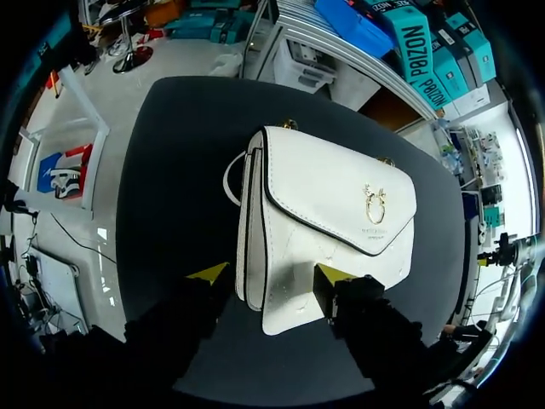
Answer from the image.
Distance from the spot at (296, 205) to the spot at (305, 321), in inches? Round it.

around 4 in

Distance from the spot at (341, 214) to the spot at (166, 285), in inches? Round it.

around 6 in

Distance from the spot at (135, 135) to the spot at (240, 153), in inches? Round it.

around 5 in

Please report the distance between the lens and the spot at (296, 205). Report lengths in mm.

around 109 mm

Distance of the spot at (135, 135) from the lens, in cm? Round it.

around 14 cm

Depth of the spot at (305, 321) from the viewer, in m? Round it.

around 0.12 m

